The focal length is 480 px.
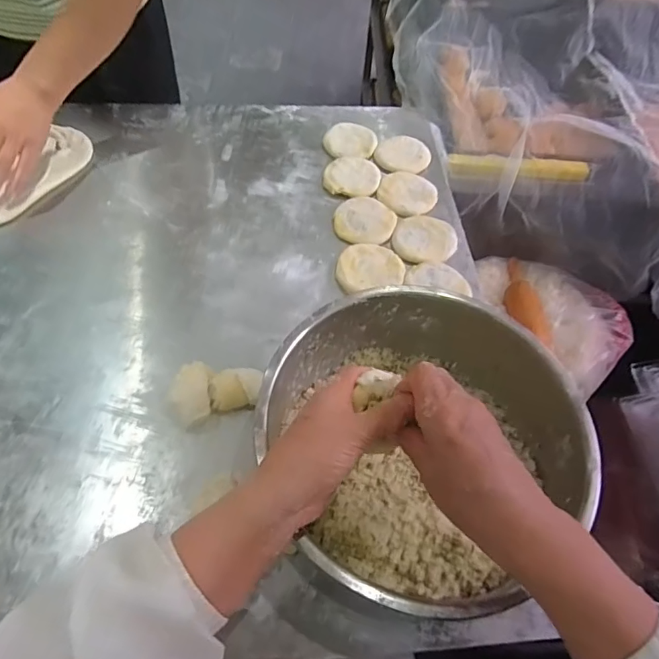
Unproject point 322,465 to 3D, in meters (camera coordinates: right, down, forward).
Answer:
(-0.004, 0.089, 0.315)

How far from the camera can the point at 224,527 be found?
0.293 metres

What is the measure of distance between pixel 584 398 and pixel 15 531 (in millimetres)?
764

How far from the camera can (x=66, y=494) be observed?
465mm

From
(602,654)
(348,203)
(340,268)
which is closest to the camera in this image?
(602,654)

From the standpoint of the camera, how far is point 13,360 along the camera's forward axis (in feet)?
1.759

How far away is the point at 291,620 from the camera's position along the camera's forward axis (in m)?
0.421

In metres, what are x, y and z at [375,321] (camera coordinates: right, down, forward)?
(0.049, -0.009, 0.513)

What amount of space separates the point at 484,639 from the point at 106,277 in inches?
22.32

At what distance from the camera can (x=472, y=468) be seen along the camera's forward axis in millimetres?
300

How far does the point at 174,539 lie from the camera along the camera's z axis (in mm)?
292

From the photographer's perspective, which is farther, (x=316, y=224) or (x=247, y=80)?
(x=247, y=80)

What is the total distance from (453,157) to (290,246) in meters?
0.345

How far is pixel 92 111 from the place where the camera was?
789 mm

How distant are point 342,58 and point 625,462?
2.248 meters

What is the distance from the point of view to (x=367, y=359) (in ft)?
1.749

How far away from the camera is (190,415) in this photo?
19.34 inches

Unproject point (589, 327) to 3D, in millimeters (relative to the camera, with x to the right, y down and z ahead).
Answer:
(423, -4, 784)

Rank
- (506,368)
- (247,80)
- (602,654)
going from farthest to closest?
(247,80)
(506,368)
(602,654)

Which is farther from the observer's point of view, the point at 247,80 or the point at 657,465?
the point at 247,80

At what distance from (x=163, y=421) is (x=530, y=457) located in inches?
14.76

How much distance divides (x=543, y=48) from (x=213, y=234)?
784 mm

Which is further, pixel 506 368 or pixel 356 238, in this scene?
pixel 356 238
